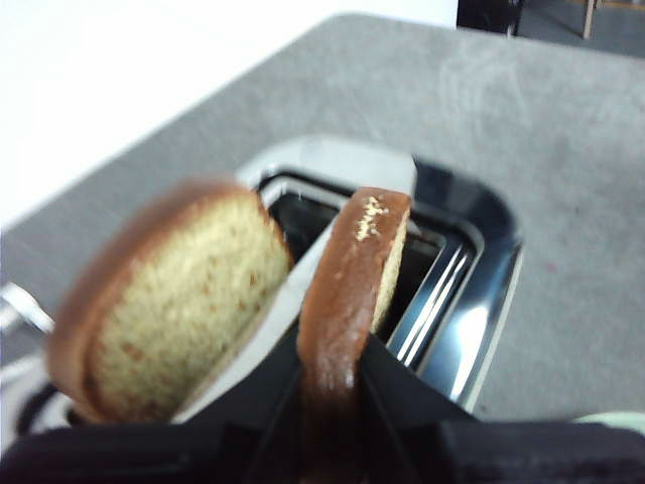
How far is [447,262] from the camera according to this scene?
0.197m

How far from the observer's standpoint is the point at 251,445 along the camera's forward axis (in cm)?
6.9

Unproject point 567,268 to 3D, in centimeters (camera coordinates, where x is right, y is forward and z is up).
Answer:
(21.5, 41.5, -2.4)

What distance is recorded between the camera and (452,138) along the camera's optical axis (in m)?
0.567

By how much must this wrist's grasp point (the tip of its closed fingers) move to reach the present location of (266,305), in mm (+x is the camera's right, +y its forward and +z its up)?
(-29, 82, 2)

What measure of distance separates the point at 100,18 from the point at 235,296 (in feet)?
1.563

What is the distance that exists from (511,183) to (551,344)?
20.1 centimetres

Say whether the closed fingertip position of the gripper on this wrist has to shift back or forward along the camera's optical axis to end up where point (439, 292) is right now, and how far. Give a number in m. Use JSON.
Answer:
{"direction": "forward", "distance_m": 0.063}

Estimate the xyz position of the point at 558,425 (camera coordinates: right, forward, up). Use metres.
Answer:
(0.029, 0.058, -0.023)

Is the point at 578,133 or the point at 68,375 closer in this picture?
the point at 68,375

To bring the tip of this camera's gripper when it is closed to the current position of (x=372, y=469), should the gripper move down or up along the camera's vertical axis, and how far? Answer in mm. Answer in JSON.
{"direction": "down", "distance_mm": 18}

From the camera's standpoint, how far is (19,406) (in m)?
0.173

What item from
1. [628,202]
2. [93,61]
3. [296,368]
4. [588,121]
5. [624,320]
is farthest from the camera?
[588,121]

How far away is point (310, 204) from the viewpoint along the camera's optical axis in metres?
0.240

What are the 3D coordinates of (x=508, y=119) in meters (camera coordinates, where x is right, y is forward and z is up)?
(0.227, 0.585, 0.157)

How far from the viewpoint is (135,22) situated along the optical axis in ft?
1.823

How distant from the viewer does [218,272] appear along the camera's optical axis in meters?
0.187

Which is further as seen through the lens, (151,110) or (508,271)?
(151,110)

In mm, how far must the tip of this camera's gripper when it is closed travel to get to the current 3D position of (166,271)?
77

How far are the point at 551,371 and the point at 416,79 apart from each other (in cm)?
47.3

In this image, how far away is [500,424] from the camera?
0.188 feet

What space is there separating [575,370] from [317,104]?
46.5cm

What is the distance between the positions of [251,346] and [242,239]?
0.146 ft

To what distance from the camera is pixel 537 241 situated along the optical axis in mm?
440

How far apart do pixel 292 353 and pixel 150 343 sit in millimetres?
83

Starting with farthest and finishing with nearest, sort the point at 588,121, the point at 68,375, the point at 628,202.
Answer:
the point at 588,121
the point at 628,202
the point at 68,375

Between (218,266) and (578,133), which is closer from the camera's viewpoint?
(218,266)
